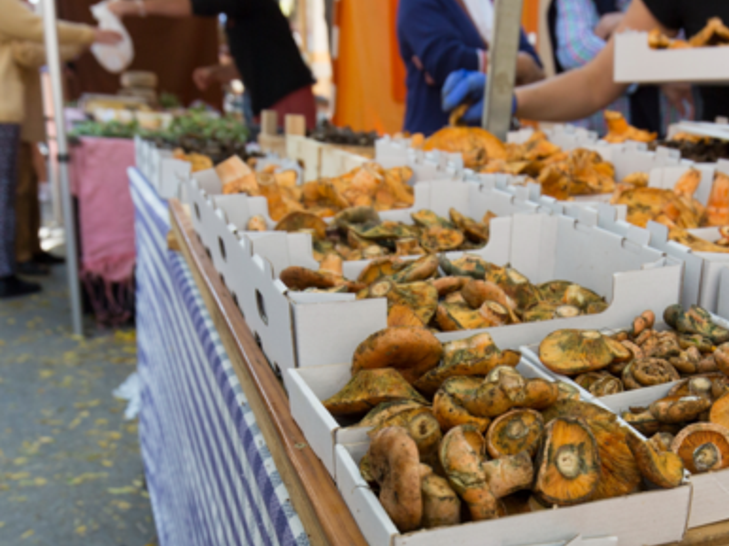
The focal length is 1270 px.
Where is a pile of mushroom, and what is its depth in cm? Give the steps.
Position in the image: (482, 433)
Opposite edges: (327, 399), (678, 482)
Span in the image = √((678 − 327)² + (482 − 399)²) = 361 px
True span ≈ 22.6 cm
Distance = focal length × true span ÷ span in the image = 1270 × 22.6 ÷ 361 = 79.5 cm
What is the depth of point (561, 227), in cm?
125.6
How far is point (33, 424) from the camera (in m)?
2.66
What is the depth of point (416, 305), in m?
1.02
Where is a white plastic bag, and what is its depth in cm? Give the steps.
Position in the image: (112, 50)
Opposite edges: (104, 0), (119, 72)
Span in the image = √((119 − 104)² + (72 − 0)²) = 74 px
True span ≈ 22.8 cm
Distance = focal length × true span ÷ span in the image = 1270 × 22.8 ÷ 74 = 391.3 cm
